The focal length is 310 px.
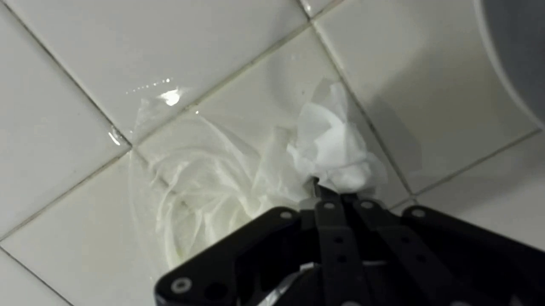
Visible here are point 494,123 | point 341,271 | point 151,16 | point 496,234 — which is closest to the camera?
point 341,271

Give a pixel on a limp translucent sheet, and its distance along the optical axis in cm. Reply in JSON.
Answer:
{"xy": [213, 191], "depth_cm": 17.8}

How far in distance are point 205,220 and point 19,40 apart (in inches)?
5.02

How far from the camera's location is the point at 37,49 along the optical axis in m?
0.149

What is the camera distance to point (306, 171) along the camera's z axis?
0.155 meters

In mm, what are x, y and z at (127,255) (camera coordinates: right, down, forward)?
(-92, 63, 195)

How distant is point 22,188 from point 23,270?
6.1 centimetres

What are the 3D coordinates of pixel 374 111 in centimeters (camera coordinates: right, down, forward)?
(5.2, -2.3, 16.2)

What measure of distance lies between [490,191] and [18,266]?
0.957 ft

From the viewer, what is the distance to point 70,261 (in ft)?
0.645

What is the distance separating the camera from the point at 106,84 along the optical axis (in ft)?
0.510

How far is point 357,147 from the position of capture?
5.62 inches

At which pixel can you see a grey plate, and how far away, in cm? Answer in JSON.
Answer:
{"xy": [515, 47], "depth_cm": 12.9}

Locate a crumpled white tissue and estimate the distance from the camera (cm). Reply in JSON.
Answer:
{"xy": [336, 153], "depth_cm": 14.4}

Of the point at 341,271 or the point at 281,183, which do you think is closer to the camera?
the point at 341,271

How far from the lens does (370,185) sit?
14.4 cm

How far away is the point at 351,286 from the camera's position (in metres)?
0.076

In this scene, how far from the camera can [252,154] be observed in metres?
0.169

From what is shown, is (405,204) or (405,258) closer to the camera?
(405,258)

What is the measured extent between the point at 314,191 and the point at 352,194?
0.068ft
